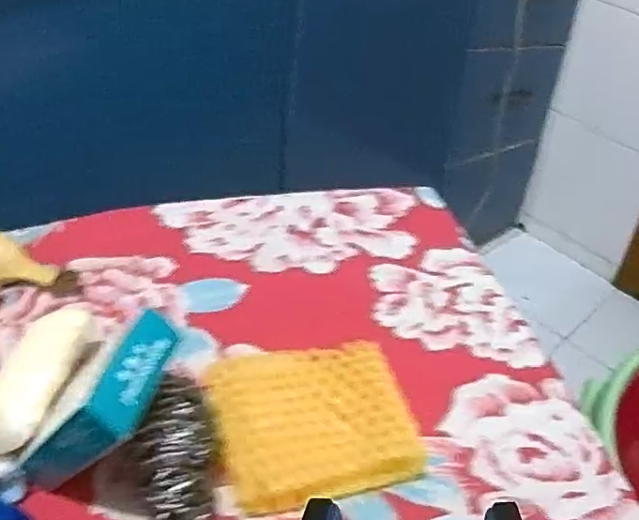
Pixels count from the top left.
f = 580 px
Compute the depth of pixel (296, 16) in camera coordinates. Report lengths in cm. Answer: 68.3
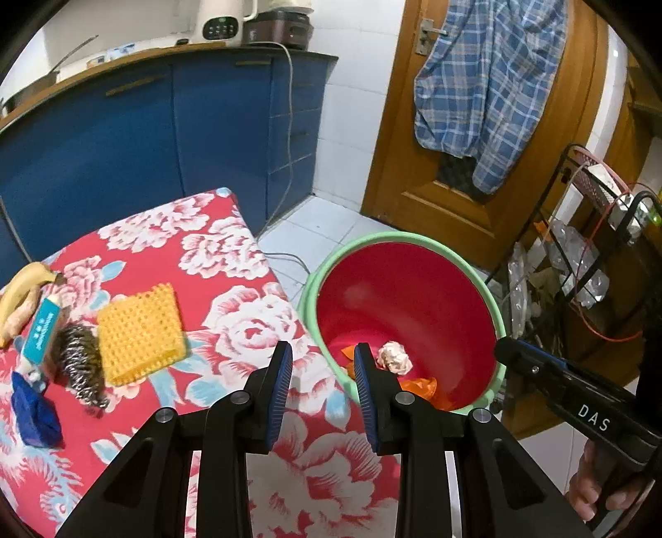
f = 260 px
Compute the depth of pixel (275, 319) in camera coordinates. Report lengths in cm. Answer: 21.2
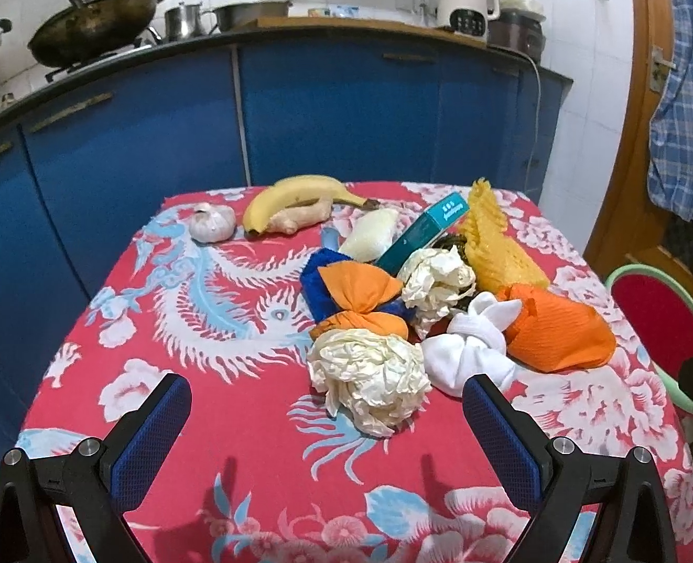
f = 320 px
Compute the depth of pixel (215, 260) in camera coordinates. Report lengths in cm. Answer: 31.2
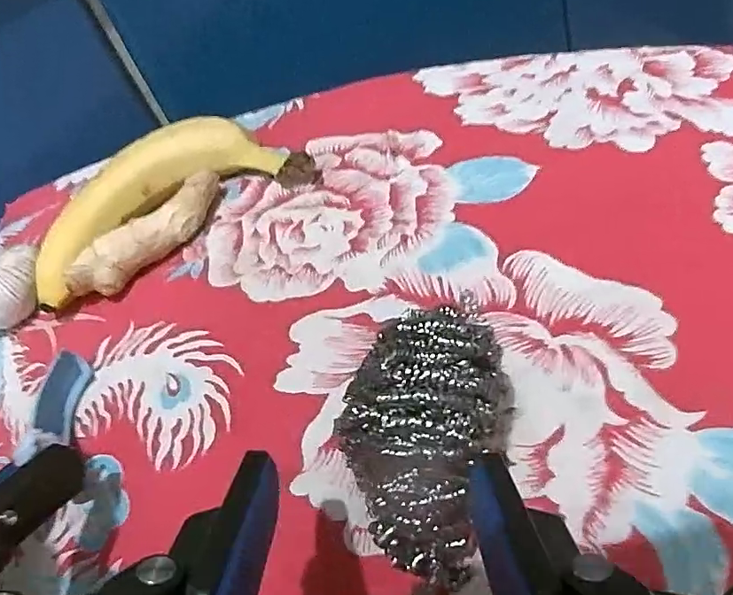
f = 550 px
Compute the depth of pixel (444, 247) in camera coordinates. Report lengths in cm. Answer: 20.7
